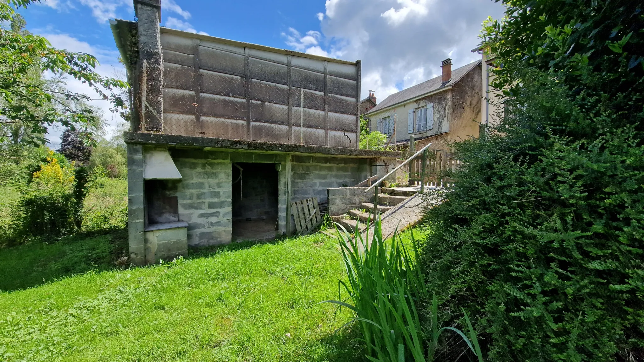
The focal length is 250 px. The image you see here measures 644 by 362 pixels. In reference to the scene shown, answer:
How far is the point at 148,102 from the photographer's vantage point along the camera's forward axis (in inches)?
188

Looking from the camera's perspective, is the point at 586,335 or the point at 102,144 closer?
the point at 586,335

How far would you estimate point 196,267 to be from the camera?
3.87 m

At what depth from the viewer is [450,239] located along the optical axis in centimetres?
129

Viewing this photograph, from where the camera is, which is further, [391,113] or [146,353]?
[391,113]

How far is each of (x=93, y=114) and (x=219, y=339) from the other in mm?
6389

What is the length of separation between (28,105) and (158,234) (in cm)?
869

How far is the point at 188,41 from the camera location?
557 cm

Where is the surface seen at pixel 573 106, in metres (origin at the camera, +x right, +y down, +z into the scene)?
(1.09, -0.33, 1.08)

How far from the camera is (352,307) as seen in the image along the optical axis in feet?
5.43

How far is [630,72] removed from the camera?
111 cm

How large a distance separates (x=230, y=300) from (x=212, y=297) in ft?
0.90

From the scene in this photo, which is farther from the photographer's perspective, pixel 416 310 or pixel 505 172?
pixel 416 310

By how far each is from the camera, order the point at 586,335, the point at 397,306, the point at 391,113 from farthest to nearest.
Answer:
1. the point at 391,113
2. the point at 397,306
3. the point at 586,335

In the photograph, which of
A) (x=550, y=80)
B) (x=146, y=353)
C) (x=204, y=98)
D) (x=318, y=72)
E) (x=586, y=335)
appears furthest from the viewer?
(x=318, y=72)

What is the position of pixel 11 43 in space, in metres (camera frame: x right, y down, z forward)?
(-5.52, -2.45, 4.39)

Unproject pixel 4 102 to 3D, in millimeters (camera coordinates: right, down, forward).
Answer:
(-10167, -2508, 7918)

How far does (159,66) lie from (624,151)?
20.6 ft

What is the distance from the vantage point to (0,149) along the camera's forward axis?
8.09 metres

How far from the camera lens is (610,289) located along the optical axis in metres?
0.86

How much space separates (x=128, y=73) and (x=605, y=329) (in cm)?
889

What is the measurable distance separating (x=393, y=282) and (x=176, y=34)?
654cm

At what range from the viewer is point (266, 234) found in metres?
6.21
